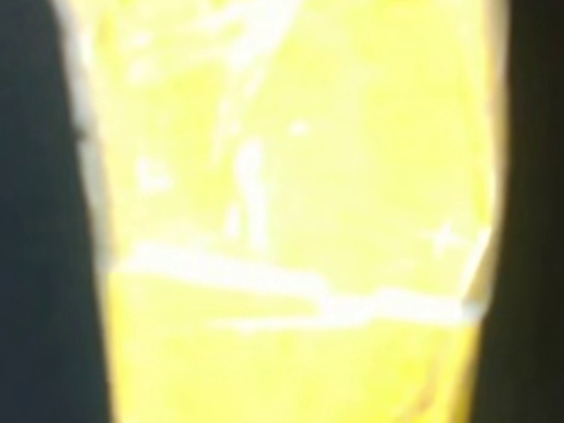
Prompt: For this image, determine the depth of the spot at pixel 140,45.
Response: Roughly 3.4in

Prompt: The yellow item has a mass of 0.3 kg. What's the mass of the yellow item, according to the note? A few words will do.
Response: 0.3 kg

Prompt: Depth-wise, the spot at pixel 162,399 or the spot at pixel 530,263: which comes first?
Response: The spot at pixel 162,399

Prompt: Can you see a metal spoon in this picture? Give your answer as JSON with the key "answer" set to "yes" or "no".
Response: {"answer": "no"}

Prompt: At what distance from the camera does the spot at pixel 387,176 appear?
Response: Roughly 3.5in

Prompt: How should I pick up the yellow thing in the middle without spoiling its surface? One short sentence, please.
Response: Hold it gently by its two sides so you don't crease or scratch it.

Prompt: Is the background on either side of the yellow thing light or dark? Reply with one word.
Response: Dark

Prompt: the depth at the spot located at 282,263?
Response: Roughly 3.5in

